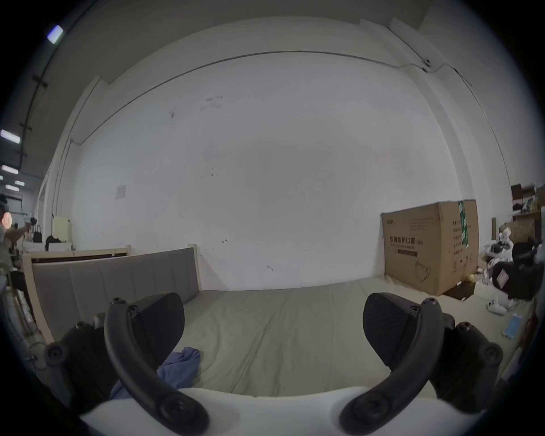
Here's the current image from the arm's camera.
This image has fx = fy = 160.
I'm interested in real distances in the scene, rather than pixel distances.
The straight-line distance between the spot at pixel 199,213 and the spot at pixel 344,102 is 1.72 meters.
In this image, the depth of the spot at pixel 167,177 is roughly 1.30 meters.
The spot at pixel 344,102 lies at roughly 1.23 meters from the camera.
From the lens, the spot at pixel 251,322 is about 0.66 meters away.
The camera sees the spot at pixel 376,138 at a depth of 1.18 meters.
